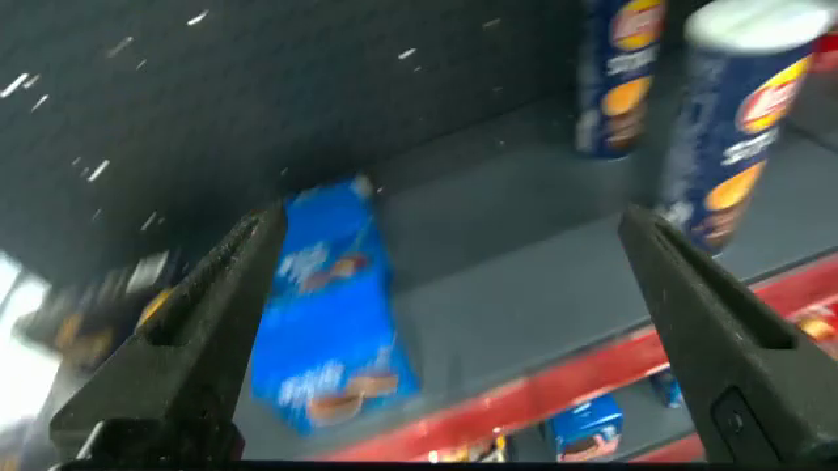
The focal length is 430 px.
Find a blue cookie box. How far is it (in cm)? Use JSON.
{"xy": [595, 418], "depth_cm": 57.5}
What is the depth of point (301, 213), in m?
0.385
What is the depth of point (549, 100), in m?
0.527
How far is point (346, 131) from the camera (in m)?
0.465
